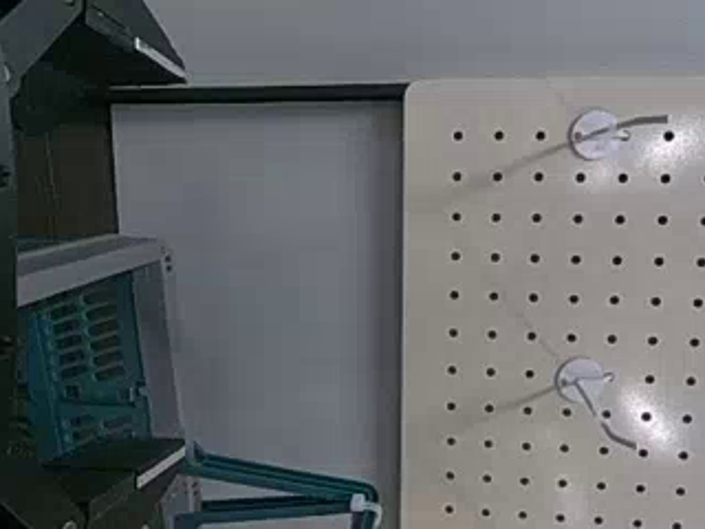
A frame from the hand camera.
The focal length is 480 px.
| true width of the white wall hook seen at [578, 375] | 34 mm |
